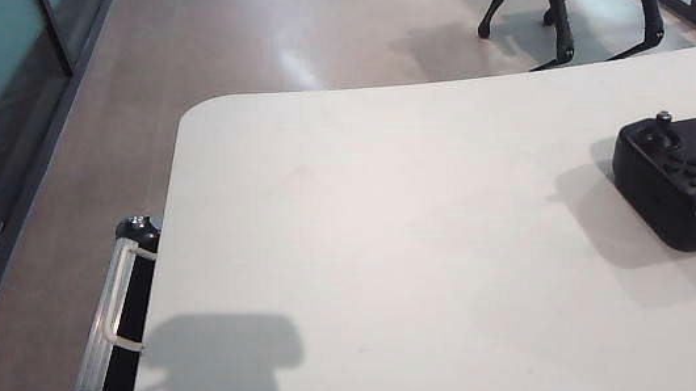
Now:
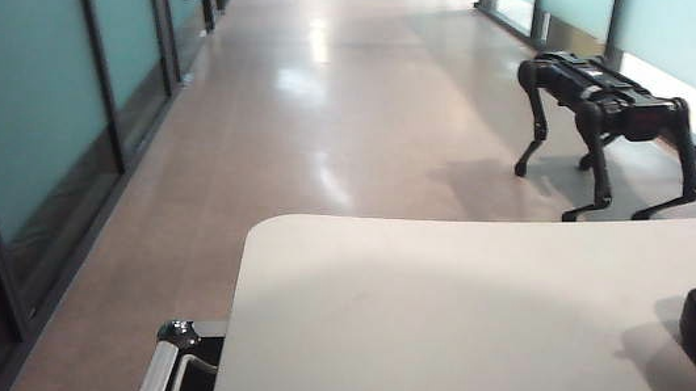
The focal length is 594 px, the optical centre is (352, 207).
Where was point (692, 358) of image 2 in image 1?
[623, 194]
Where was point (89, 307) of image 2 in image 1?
[59, 216]
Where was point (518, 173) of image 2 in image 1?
[481, 36]
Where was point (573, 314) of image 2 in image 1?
[510, 165]
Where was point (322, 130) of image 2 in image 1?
[276, 9]
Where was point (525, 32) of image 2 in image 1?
out of view
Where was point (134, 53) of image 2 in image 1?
out of view
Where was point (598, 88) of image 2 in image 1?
out of view
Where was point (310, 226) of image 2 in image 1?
[245, 105]
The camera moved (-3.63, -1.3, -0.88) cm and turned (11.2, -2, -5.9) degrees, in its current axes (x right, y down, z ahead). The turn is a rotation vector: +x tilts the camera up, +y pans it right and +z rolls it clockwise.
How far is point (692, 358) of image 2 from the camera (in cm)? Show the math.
In image 1: (623, 194)
Lens distortion: small
Without the rotation = (623, 194) rotated by (-11.2, 2, 5.9) degrees = (648, 342)
Parallax in x = 648 - 692 = -44 px
Pixels from centre = 648 - 352 = 296 px
Depth = (focal length · move right - pixels from centre · move ahead) / parallax = (594 · (-3.63) - 296 · (-0.88)) / (-44) = (-2156.22 - (-260.48)) / (-44) = -1895.74 / (-44) = 43.1 cm
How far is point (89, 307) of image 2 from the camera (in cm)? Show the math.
In image 1: (59, 216)
Lens distortion: small
Without the rotation = (59, 216) rotated by (-11.2, 2, 5.9) degrees = (74, 303)
Parallax in x = 74 - 89 = -15 px
Pixels from centre = 74 - 352 = -278 px
Depth = (focal length · move right - pixels from centre · move ahead) / parallax = (594 · (-3.63) - (-278) · (-0.88)) / (-15) = (-2156.22 - 244.64) / (-15) = -2400.86 / (-15) = 160.1 cm
